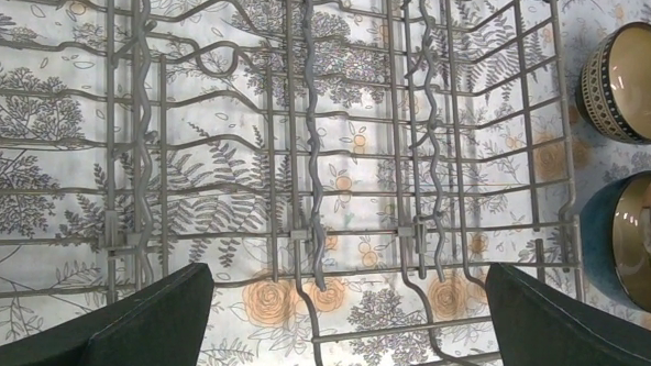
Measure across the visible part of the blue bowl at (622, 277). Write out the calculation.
True size ≈ 10.7 cm
Opposite edges: (611, 183), (639, 309)
Size in the image = √((639 − 611)² + (309 − 183)²) = 129 px
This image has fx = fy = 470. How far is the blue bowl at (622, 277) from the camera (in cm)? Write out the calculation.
Distance = focal length × true size / size in the image = 470 × 10.7 / 129 = 39.0 cm
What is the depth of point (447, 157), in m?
0.400
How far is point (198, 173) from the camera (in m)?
0.315
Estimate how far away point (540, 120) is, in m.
0.448
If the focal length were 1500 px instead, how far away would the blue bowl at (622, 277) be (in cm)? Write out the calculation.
Distance = focal length × true size / size in the image = 1500 × 10.7 / 129 = 124.4 cm
